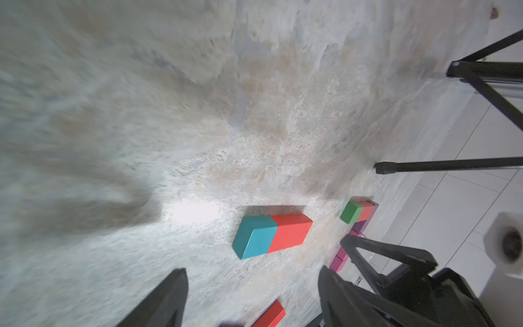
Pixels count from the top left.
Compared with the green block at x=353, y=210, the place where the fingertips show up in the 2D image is lower.
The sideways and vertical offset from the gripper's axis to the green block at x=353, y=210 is 15.0 cm right and 8.5 cm down.
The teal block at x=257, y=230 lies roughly 4.6 cm from the fingertips.
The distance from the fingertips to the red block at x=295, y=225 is 8.7 cm.
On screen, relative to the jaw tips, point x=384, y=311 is lower.
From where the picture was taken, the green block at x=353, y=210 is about 27.6 cm away.
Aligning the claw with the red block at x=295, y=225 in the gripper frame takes 3.9 cm right and 3.2 cm down.
